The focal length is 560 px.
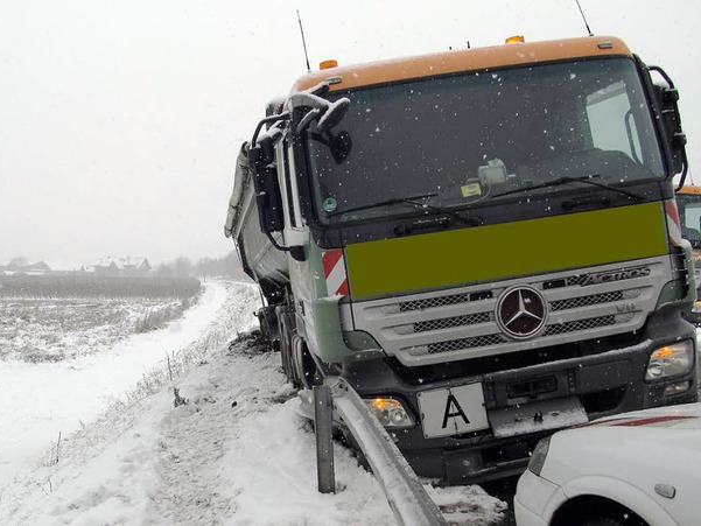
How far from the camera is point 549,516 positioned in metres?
2.35

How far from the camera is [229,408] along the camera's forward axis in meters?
6.86

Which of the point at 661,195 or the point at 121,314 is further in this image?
the point at 121,314

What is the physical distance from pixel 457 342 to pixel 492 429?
60 cm

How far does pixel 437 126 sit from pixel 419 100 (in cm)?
23

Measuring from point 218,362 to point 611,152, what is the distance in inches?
332

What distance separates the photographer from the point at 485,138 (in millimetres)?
3860

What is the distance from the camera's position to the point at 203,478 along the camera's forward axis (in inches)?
184

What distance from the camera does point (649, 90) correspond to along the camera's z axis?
400 cm

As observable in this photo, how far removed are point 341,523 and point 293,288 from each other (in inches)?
100.0

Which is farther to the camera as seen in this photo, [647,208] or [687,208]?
[687,208]

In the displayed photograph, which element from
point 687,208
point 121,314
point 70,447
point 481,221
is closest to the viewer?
point 481,221

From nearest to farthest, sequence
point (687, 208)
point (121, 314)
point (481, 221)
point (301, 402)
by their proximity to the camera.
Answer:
1. point (481, 221)
2. point (301, 402)
3. point (687, 208)
4. point (121, 314)

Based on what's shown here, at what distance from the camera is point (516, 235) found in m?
3.62

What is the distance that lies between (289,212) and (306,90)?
89 centimetres

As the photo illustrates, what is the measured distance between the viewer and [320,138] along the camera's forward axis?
3782 millimetres

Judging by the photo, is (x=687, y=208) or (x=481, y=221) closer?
(x=481, y=221)

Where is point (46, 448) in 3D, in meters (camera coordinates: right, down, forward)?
(-4.78, 2.91, 8.73)

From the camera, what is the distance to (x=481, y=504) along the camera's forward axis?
354 centimetres

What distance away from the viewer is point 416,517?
7.50 ft

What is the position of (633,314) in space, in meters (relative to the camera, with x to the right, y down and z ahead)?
(1.88, 0.34, 3.72)

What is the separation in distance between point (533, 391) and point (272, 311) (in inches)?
250

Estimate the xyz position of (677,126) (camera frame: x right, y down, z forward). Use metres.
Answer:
(2.33, -0.97, 3.99)
